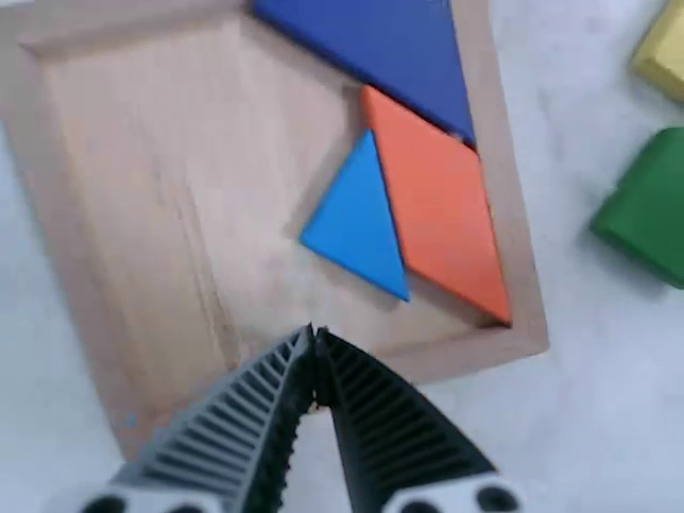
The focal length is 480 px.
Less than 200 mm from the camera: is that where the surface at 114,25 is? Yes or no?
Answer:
Yes
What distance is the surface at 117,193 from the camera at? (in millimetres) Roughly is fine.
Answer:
Close to 118 mm.
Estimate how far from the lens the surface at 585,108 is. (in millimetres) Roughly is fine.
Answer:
The depth is 119 mm.
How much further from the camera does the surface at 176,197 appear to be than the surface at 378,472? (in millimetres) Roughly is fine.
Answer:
My estimate is 35 mm.
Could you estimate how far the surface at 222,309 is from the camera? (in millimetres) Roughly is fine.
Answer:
126 mm, roughly.
